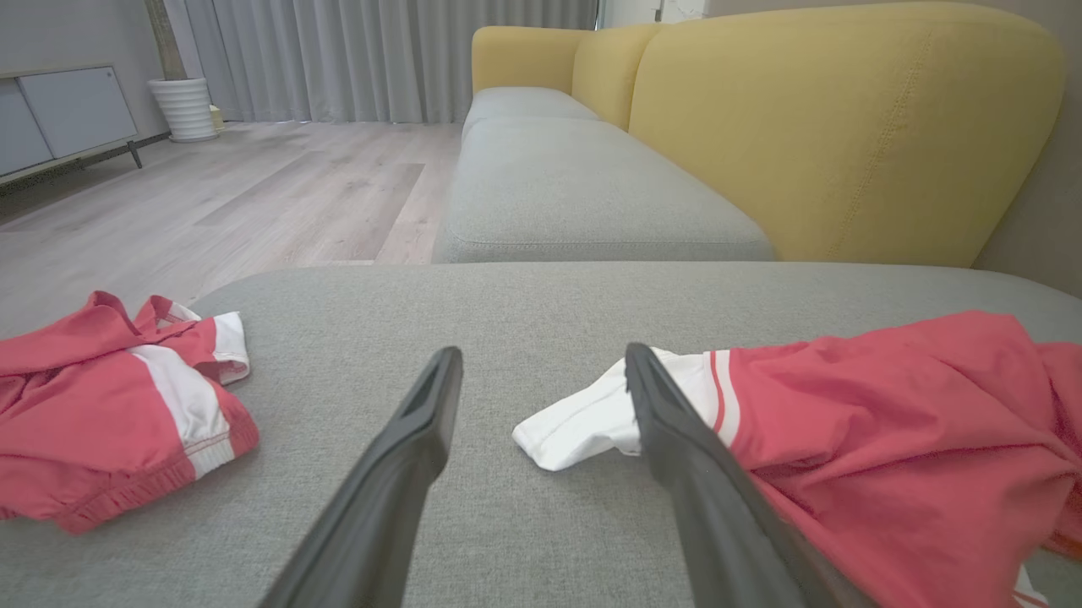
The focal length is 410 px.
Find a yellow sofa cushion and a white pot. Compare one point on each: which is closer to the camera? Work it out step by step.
Yellow sofa cushion: at (858, 116), depth ≈ 56.8 cm
White pot: at (182, 95), depth ≈ 252.1 cm
Compare the depths: 56.8 < 252.1
Closer: yellow sofa cushion
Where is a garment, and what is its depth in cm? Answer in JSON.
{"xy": [122, 416], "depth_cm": 21.3}
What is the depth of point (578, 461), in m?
0.239
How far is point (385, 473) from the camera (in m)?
0.069
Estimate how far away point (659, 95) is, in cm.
125.7
